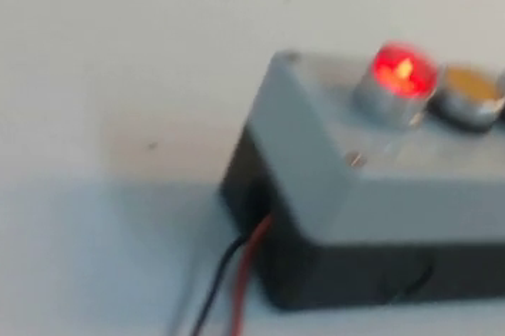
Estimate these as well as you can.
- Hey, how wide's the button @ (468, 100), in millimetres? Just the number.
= 25
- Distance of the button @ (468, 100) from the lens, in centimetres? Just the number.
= 31.9
